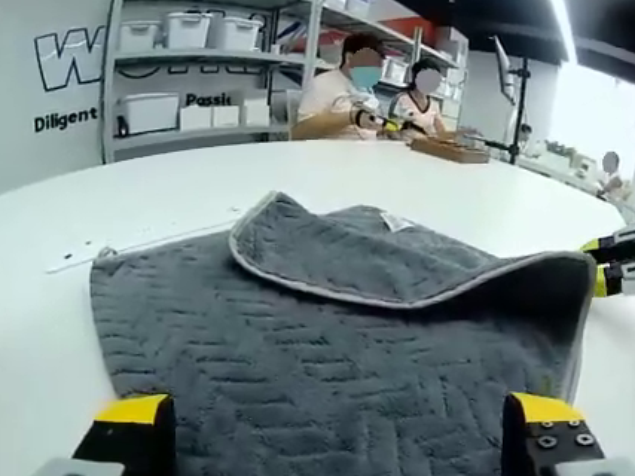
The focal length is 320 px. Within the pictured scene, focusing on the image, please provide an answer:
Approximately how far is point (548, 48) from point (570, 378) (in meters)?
5.987

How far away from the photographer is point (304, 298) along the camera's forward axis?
232 mm

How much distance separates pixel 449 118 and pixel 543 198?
4.146 m

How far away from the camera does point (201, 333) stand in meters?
0.186

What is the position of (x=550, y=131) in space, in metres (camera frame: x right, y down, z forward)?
(3.952, -1.936, 4.098)

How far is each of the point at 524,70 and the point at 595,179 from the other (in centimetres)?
162.8

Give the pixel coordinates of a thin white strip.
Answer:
(137,244)

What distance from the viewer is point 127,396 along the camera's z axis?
13.2cm

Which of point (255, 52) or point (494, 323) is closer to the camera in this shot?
point (494, 323)

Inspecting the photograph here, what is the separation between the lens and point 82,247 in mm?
293

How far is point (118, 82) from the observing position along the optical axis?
183.2 cm

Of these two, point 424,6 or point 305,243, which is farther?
point 424,6

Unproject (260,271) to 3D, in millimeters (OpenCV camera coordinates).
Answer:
(-44, 25, 239)

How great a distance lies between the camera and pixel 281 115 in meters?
2.797

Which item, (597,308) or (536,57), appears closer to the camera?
(597,308)

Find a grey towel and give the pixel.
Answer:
(345, 351)

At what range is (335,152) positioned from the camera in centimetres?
95.6

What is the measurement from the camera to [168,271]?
0.247m
